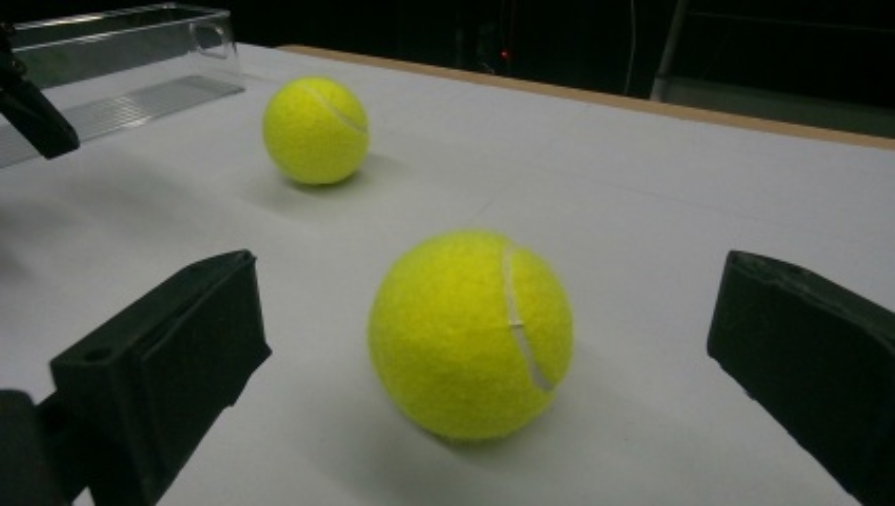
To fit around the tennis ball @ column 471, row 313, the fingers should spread 5.9 cm.
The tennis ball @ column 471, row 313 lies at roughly 12.2 cm from the camera.
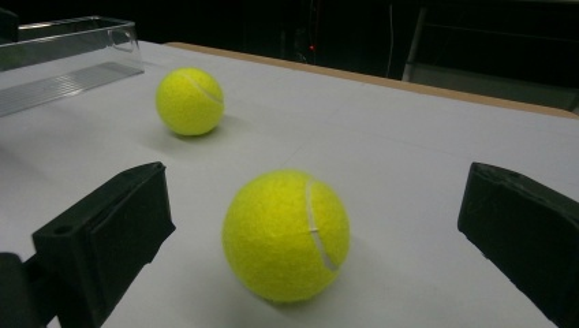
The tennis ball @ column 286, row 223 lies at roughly 12.7 cm from the camera.
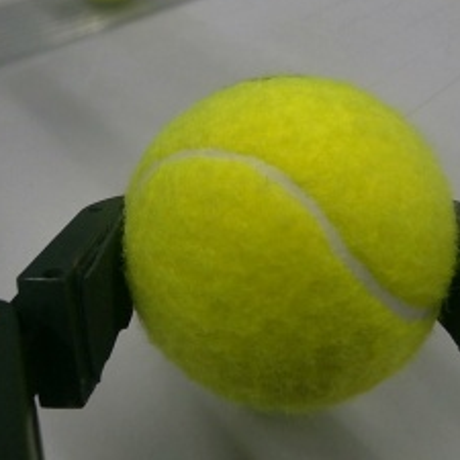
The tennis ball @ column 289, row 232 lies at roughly 6.4 cm from the camera.
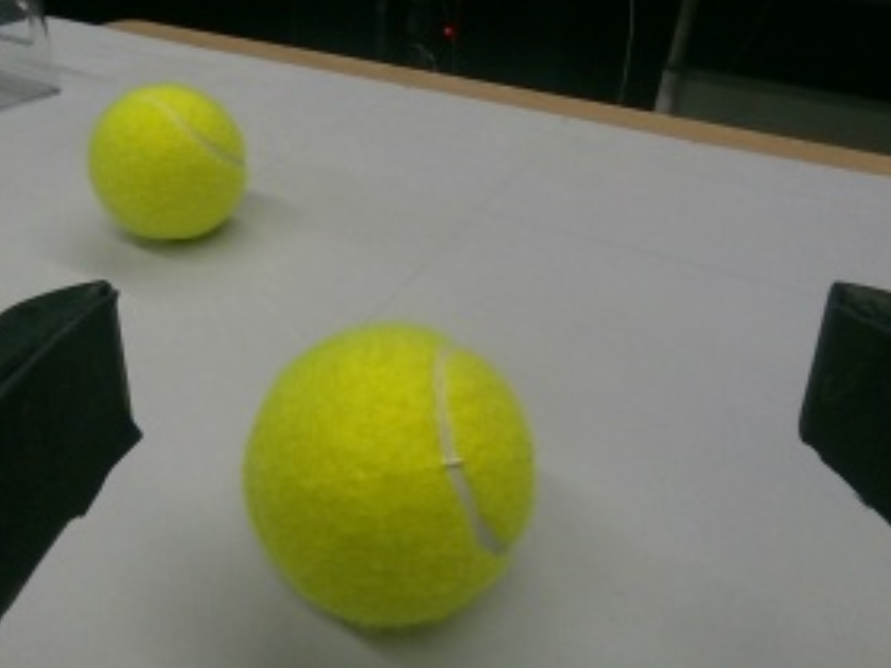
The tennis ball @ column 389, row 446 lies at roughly 13.1 cm from the camera.
